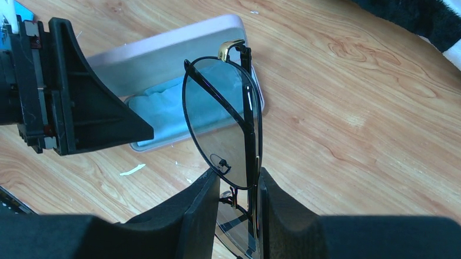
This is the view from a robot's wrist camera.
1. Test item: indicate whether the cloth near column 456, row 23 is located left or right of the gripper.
right
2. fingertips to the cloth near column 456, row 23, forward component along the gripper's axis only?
roughly 4.9 inches
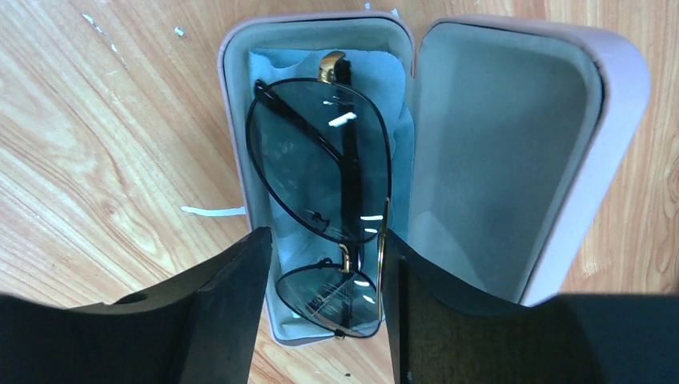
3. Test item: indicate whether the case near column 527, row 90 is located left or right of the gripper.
right
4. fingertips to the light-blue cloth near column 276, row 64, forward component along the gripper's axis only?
roughly 1.0 inches
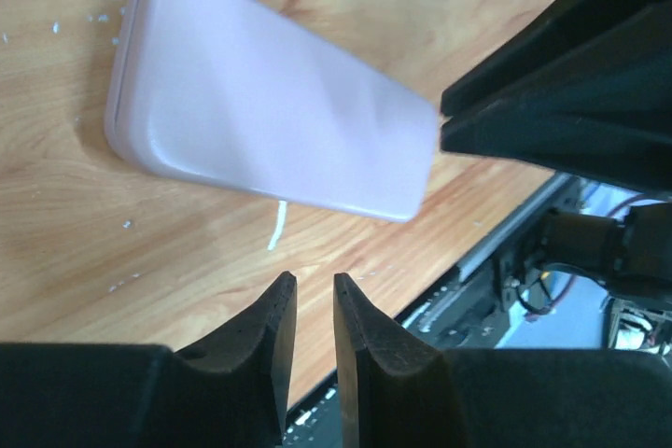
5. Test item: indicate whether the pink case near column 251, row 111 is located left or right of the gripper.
left
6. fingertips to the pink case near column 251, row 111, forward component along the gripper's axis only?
roughly 1.8 inches
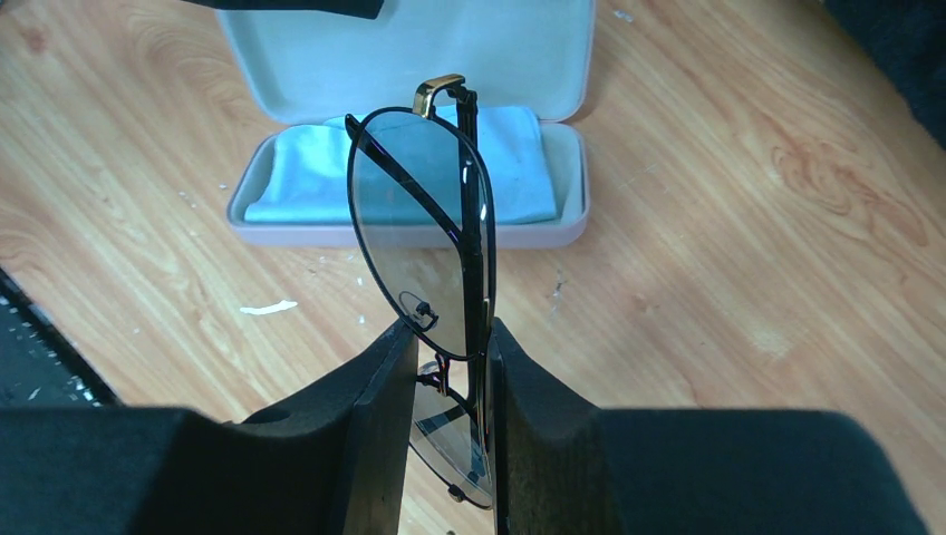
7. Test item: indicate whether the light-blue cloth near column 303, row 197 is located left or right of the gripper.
left
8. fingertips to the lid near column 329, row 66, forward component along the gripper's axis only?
roughly 5.4 inches
